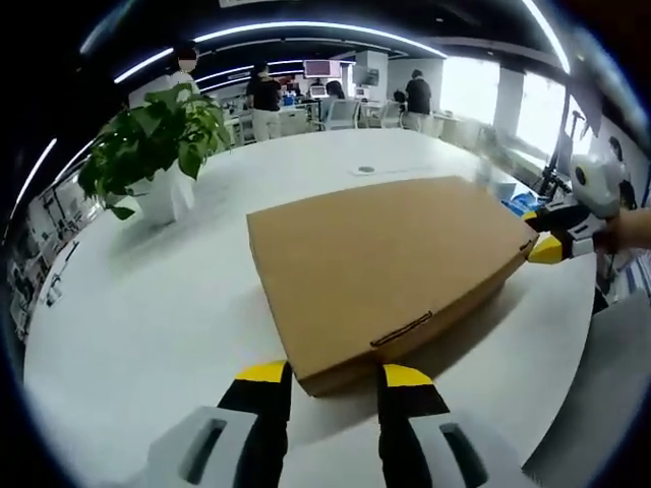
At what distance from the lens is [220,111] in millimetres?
327

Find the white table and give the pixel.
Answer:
[153, 315]

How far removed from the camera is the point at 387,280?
126 mm

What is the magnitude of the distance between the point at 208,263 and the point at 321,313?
0.242m

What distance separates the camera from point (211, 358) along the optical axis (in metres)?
0.176

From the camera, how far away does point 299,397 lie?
0.513 feet

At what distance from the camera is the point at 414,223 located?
167 millimetres

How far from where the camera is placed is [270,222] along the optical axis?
169 millimetres

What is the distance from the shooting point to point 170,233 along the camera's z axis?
0.335 meters

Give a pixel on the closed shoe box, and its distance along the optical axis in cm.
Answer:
(392, 259), 13.8 cm

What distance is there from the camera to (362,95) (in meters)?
2.677

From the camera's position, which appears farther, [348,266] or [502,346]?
[502,346]

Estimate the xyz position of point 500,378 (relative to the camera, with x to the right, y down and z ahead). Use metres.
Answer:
(0.170, 0.117, 0.148)

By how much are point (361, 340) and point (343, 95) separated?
2789 mm

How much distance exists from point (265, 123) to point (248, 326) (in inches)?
105.11

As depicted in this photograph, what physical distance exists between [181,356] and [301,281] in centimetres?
17.8

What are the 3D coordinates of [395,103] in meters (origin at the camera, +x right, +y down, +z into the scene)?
(0.805, -2.197, 2.225)

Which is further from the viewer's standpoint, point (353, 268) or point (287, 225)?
point (287, 225)

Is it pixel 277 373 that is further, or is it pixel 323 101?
pixel 323 101
